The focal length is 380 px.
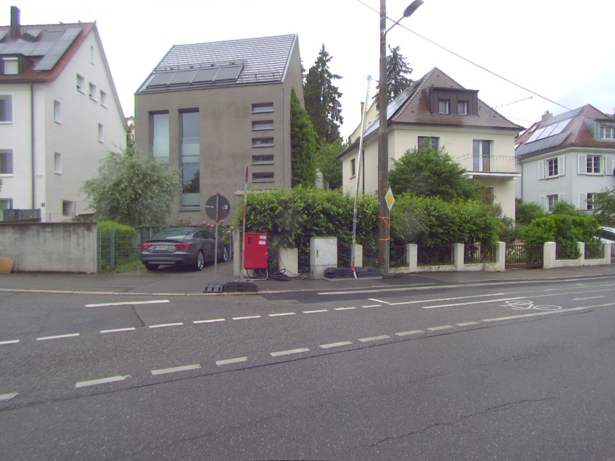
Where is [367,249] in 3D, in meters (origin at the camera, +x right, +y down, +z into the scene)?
(2.12, 0.65, 13.52)

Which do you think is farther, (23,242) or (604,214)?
(604,214)

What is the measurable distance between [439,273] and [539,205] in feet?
89.0

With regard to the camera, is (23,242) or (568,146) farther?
(568,146)

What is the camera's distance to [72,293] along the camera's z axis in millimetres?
7750

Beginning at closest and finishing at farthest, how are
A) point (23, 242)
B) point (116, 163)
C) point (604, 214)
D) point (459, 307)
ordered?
point (459, 307) < point (23, 242) < point (116, 163) < point (604, 214)

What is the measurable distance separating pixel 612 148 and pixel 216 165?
3369 cm

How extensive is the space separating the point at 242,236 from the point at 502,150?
74.7 feet

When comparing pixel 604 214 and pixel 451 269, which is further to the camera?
pixel 604 214

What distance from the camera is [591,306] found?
8133 millimetres

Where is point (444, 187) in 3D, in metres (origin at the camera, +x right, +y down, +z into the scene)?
(6.56, -1.99, 18.52)

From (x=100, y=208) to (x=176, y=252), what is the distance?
5.31m

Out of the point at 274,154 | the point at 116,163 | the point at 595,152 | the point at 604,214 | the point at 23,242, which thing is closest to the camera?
the point at 23,242

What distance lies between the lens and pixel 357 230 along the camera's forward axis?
12.8 metres

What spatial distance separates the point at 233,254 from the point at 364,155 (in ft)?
62.8

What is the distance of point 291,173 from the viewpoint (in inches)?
820

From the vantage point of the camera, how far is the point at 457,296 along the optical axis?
8.87 meters

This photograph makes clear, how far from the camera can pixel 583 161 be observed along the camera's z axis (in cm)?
3248

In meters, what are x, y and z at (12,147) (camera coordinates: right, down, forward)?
(-17.04, -4.63, 21.21)

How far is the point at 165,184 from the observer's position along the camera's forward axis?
15.1 meters

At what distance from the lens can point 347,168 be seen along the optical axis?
105 feet

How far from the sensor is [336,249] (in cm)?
1239

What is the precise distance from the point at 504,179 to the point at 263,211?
20.6 m
